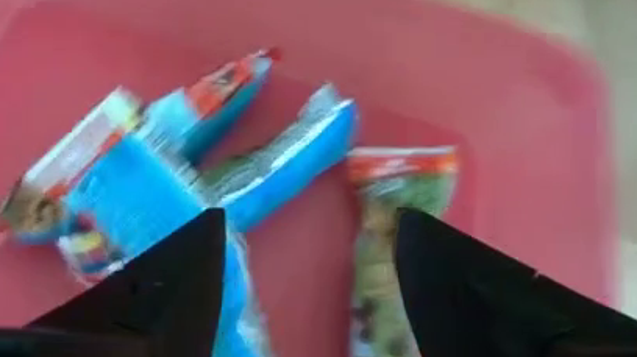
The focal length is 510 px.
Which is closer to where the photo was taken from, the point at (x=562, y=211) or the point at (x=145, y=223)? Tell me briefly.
Closer: the point at (x=145, y=223)
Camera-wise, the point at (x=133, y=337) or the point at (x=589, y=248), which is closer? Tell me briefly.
It's the point at (x=133, y=337).
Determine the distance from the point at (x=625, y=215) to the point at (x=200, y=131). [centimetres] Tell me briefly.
22.0 cm or so.
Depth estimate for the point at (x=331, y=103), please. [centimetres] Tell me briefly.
About 20.8 cm.
